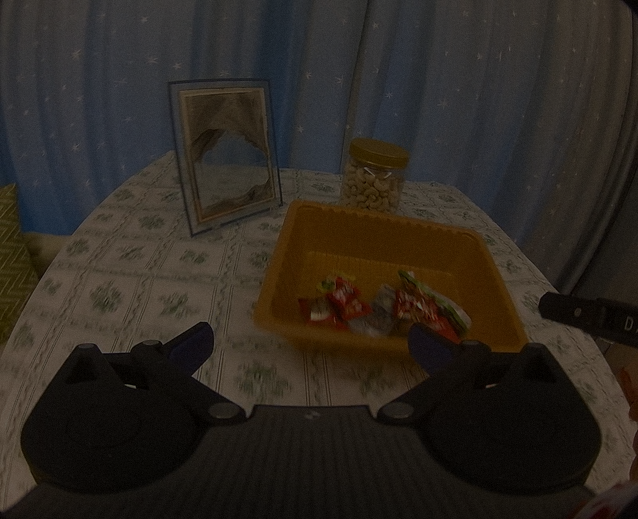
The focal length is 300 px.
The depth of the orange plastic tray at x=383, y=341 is 9.1 inches.
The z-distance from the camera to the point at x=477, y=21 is 18.9 inches.
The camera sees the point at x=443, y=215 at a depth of 22.6 inches.
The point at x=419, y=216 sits 21.9 inches from the camera.
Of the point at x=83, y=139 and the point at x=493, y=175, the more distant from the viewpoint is the point at x=493, y=175.
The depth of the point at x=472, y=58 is 21.4 inches.
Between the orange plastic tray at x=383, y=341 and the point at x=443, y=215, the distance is 17.0 inches.
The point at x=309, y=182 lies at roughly 24.9 inches from the camera.
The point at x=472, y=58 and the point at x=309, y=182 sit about 20.9 inches from each other.
